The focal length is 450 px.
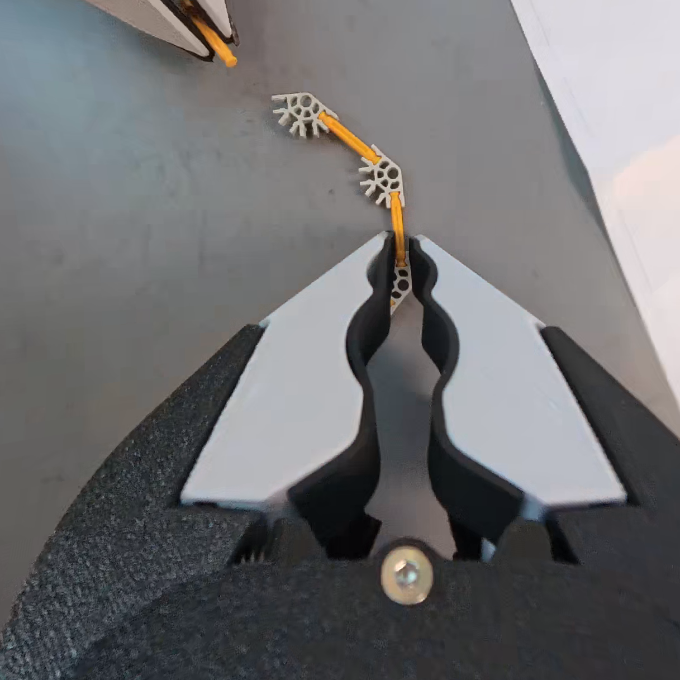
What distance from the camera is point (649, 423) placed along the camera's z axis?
0.230 feet

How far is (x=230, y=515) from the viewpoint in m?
0.068

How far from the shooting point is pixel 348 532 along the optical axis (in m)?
0.169

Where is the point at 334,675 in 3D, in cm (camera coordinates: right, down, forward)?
(0.0, 3.2, 4.9)

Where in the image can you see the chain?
[349,138]

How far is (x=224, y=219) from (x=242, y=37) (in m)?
0.065

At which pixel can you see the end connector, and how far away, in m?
(300, 113), 0.152 m

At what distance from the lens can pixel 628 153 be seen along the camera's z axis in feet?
0.418

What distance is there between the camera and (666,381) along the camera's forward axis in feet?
0.441

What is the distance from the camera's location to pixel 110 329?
0.605 ft

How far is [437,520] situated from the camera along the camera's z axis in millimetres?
161

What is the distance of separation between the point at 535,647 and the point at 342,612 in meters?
0.020

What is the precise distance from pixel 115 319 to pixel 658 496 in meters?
0.179

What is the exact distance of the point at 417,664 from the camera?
0.049 m

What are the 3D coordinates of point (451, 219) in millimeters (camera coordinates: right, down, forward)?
(39, -42, 146)
